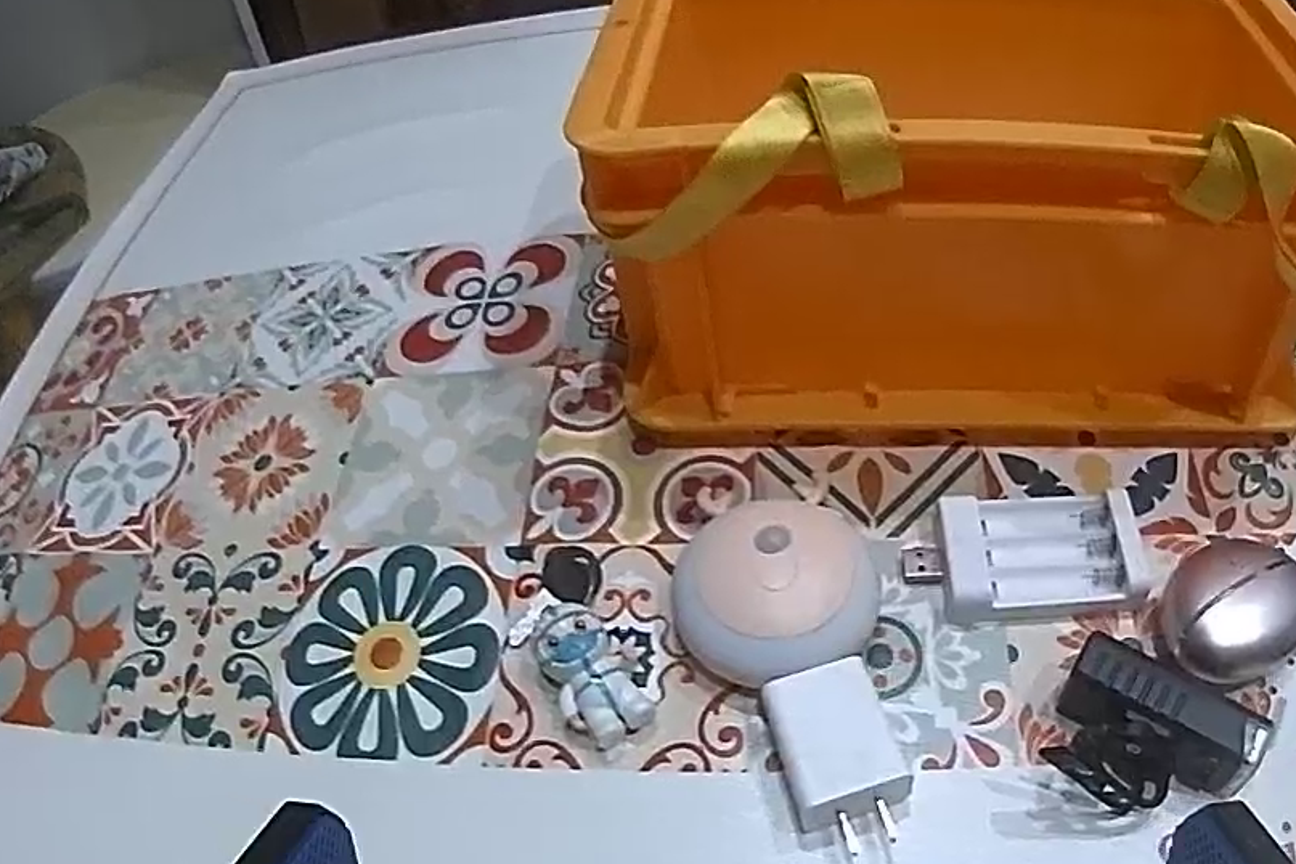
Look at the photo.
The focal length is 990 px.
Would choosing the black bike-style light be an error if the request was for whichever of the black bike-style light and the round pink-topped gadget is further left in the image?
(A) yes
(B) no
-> (A) yes
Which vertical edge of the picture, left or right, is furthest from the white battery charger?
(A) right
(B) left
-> (B) left
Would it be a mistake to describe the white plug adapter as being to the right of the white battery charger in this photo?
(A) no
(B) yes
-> (B) yes
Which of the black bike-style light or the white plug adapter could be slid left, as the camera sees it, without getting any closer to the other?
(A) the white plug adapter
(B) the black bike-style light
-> (A) the white plug adapter
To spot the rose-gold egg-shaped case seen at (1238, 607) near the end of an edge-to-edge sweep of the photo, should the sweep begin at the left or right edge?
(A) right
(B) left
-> (B) left
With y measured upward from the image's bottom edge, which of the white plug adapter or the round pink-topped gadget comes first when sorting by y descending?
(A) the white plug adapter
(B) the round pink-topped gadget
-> (B) the round pink-topped gadget
